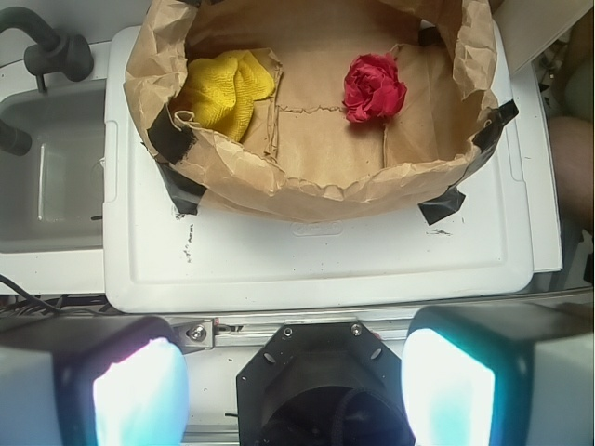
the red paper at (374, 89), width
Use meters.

roughly 0.049 m

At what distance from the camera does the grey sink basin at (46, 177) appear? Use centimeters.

Somewhere near 32.5 cm.

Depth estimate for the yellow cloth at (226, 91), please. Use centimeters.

25.5 cm, roughly.

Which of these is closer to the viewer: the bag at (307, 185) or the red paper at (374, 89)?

I'd say the bag.

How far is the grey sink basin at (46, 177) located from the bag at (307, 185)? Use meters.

Somewhere around 0.321 m.

